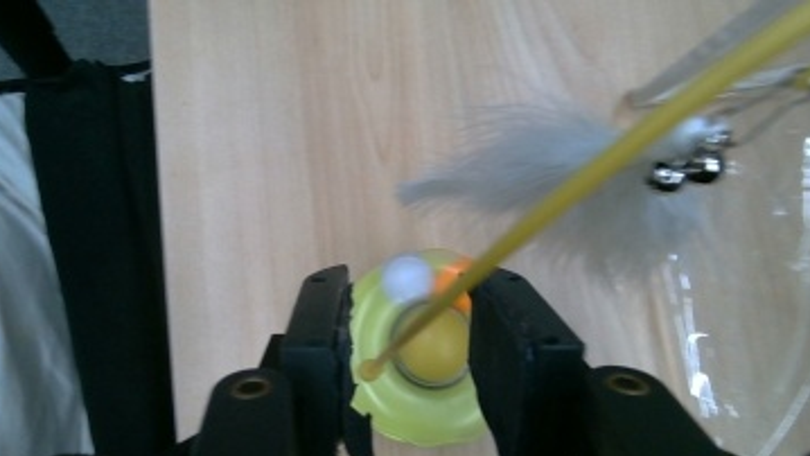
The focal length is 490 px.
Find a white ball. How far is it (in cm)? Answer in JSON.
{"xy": [407, 272], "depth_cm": 21.8}
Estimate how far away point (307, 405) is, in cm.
7.7
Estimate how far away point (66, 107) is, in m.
0.33
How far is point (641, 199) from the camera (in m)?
0.28
